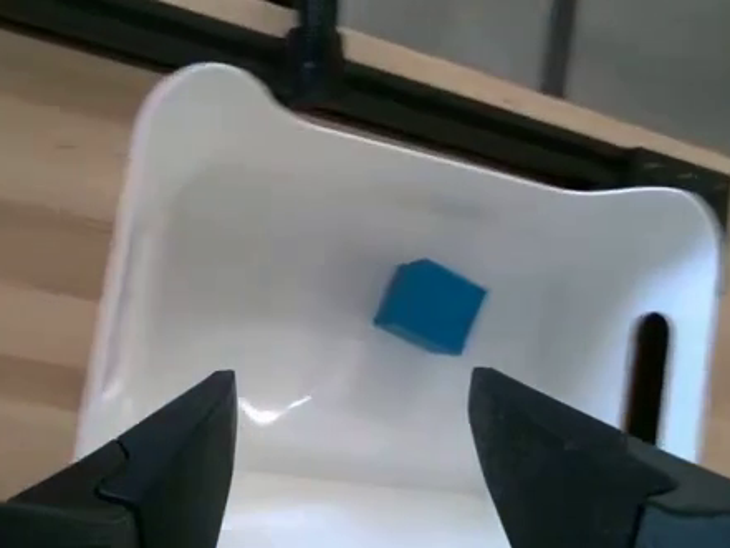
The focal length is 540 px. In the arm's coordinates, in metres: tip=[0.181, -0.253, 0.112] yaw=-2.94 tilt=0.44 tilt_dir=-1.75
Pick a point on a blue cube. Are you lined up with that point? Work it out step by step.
Blue cube: pixel (431, 307)
Spot straight below the gripper: (280, 355)
Gap right in the picture ≈ 0.056 m
Gap up in the picture ≈ 0.021 m
Picture right, in the arm's axes = (cos(yaw), sin(yaw)) = (cos(-2.94), sin(-2.94)) = (-0.980, -0.200)
Picture up, in the arm's axes = (-sin(yaw), cos(yaw)) = (0.200, -0.980)
Move = gap right × picture right + gap up × picture up = 0.056 × (-0.980, -0.200) + 0.021 × (0.200, -0.980) = (-0.051, -0.032) m
New position = tip + move = (0.181, -0.253) + (-0.051, -0.032) = (0.130, -0.285) m
Length of the move = √((-0.051)² + (-0.032)²) = 0.060 m
Lined up (within 0.02 m)? 0.060 ≥ 0.02, so no
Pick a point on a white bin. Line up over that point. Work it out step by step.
White bin: pixel (182, 199)
Spot straight below the gripper: (280, 355)
Gap right in the picture ≈ -0.042 m
Gap up in the picture ≈ 0.065 m
Picture right, in the arm's axes = (cos(yaw), sin(yaw)) = (cos(-2.94), sin(-2.94)) = (-0.980, -0.200)
Picture up, in the arm's axes = (-sin(yaw), cos(yaw)) = (0.200, -0.980)
Move = gap right × picture right + gap up × picture up = -0.042 × (-0.980, -0.200) + 0.065 × (0.200, -0.980) = (0.054, -0.055) m
New position = tip + move = (0.181, -0.253) + (0.054, -0.055) = (0.235, -0.308) m
Length of the move = √(0.054² + (-0.055)²) = 0.077 m
Already lined up (within 0.02 m)? 0.077 ≥ 0.02, so no
